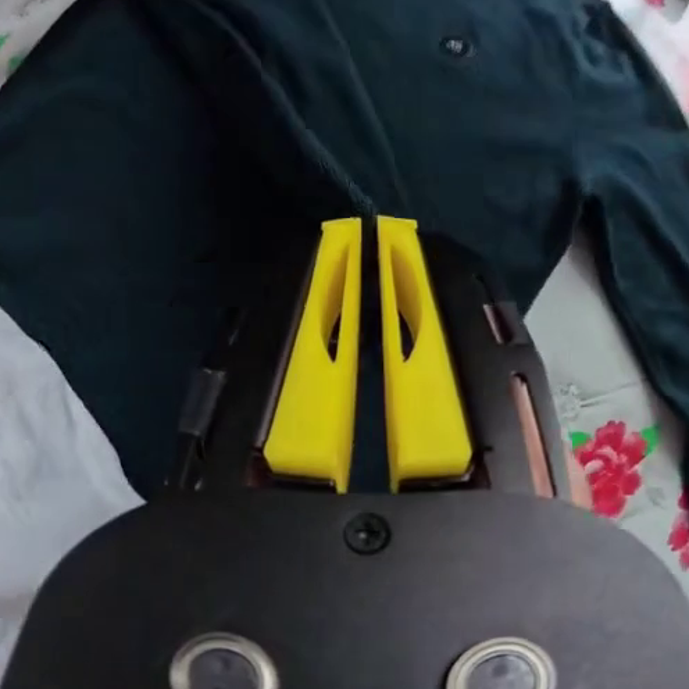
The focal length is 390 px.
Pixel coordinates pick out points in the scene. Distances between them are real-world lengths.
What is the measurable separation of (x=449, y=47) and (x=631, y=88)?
18.4 cm

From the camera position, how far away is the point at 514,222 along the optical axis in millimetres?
246

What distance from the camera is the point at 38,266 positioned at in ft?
0.772

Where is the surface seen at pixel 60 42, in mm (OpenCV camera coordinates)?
(-276, -258, 230)

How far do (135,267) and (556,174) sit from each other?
1.011 ft

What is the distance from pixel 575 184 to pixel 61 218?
0.385 metres

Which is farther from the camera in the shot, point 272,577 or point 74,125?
point 74,125

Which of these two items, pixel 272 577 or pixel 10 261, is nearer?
pixel 272 577

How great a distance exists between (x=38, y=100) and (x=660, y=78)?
0.592 metres

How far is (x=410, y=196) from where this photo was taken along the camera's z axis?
0.800 feet

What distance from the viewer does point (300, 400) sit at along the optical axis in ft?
0.243

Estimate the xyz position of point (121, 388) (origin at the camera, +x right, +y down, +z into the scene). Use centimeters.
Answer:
(-14.6, 3.6, 24.1)

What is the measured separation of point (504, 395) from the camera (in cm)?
7.2

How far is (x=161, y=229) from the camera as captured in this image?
241 millimetres

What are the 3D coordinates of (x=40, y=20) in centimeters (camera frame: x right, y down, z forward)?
(-34.0, -31.6, 24.0)

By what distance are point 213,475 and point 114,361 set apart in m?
0.218

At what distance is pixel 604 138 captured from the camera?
245 millimetres

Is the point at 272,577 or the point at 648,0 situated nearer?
the point at 272,577

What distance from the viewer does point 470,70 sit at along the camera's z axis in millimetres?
240

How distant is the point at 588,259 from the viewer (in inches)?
10.08

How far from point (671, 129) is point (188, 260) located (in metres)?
0.435
